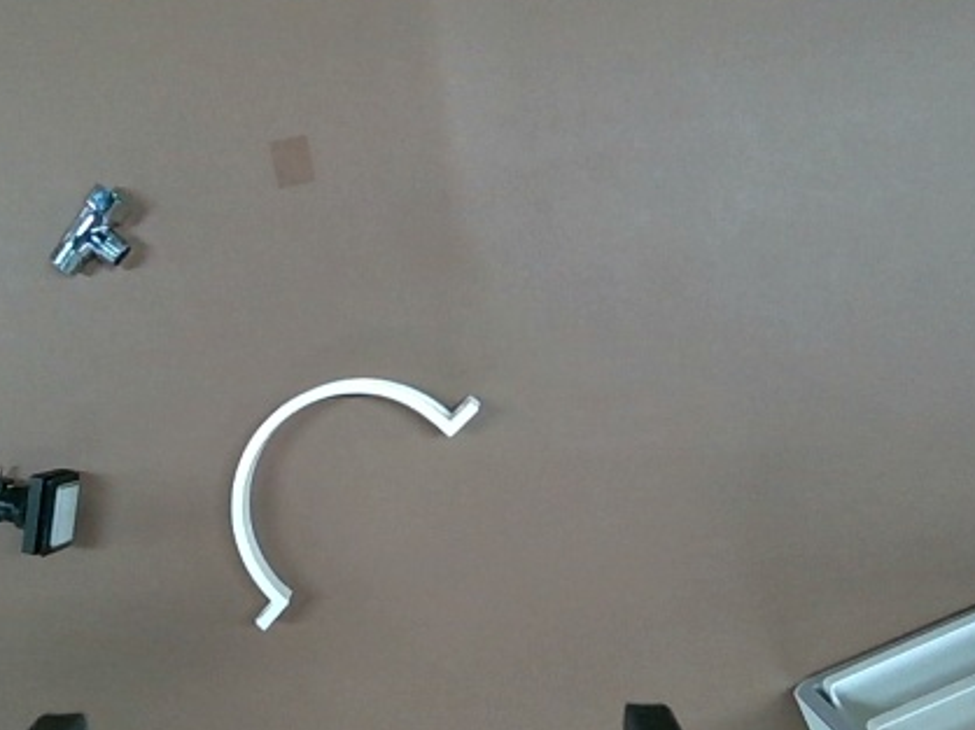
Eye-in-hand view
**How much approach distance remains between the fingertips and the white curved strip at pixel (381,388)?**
16.3 inches from the fingertips.

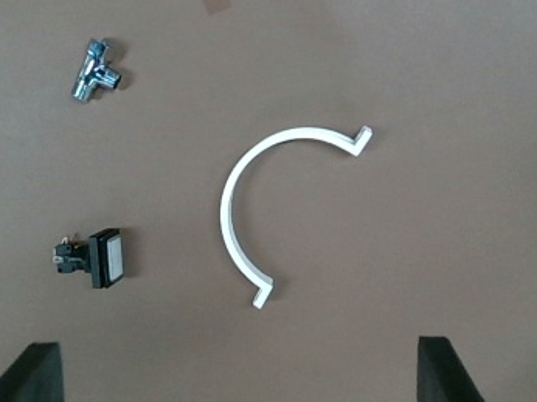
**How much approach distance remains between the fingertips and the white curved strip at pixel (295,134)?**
16.0 inches from the fingertips.

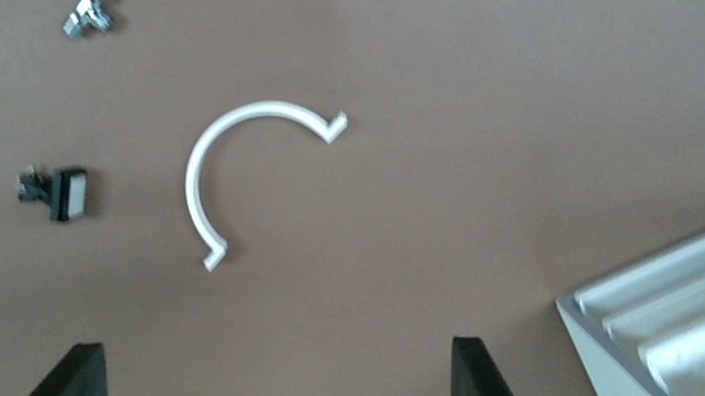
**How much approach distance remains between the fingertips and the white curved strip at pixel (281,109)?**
16.0 inches from the fingertips.

